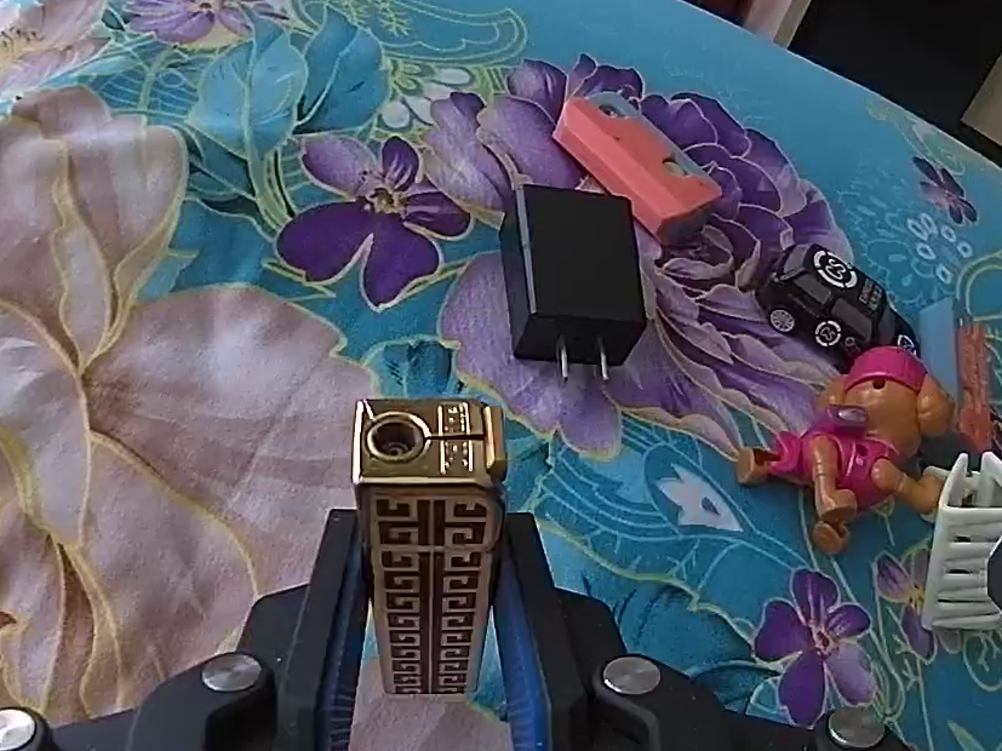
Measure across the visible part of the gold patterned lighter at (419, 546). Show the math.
Actual size: about 1.8 cm
Edge pixels: (366, 546), (494, 546)
Size in pixels = 494 - 366 = 128 px
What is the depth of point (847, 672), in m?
0.178
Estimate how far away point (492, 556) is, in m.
0.104
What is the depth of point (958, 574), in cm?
17.6
